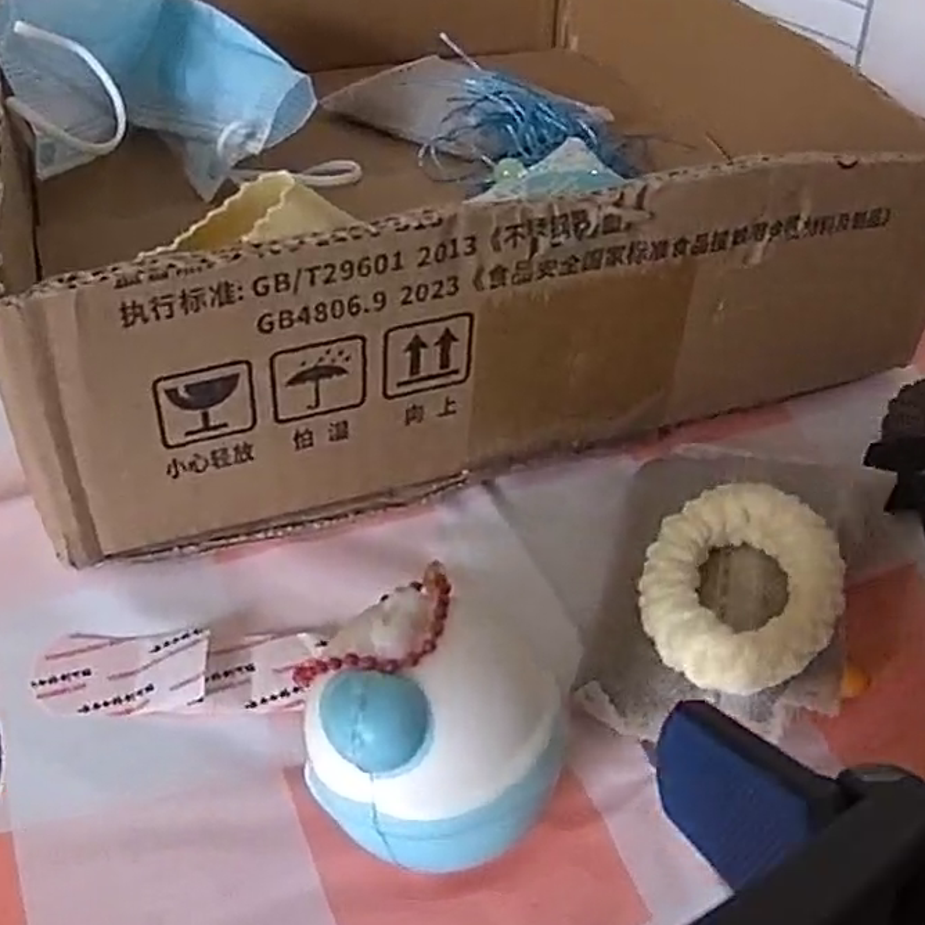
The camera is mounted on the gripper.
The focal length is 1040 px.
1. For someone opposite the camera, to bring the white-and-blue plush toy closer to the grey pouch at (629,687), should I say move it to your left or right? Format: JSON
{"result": "left"}
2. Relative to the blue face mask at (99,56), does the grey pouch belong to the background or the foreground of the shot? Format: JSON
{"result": "the foreground"}
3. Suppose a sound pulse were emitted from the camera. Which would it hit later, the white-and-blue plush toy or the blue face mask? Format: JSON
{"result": "the blue face mask"}
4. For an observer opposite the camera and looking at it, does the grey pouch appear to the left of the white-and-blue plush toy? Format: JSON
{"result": "yes"}
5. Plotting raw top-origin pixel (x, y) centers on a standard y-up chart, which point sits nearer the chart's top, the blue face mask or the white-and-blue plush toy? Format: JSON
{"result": "the white-and-blue plush toy"}
